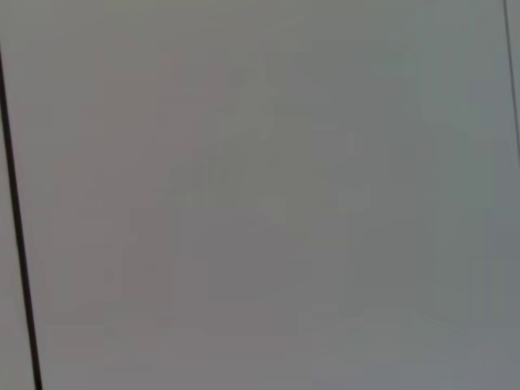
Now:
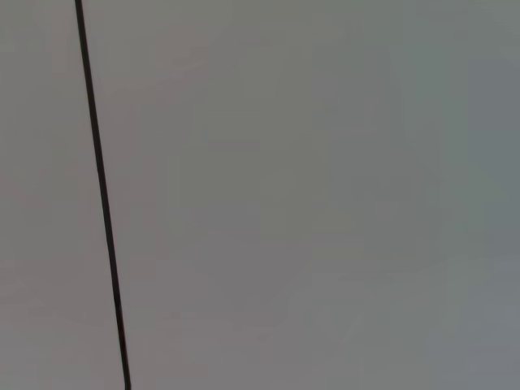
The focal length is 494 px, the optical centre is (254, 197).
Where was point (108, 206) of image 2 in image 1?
[28, 282]
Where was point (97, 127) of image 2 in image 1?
[17, 197]
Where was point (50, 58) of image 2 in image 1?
out of view
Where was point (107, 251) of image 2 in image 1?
[27, 331]
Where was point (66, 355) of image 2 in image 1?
out of view
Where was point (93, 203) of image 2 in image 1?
[12, 279]
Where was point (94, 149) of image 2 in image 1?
[14, 220]
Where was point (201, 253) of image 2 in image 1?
[131, 330]
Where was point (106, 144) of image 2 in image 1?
[28, 215]
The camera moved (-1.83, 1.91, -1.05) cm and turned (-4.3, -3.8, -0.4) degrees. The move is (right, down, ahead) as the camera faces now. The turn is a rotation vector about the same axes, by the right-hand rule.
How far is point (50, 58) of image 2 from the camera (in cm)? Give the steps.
Match in image 1: out of view, so can't triangulate
Depth ≈ 27.5 cm
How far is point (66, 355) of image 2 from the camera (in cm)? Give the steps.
Match in image 1: out of view, so can't triangulate
Depth ≈ 30.2 cm
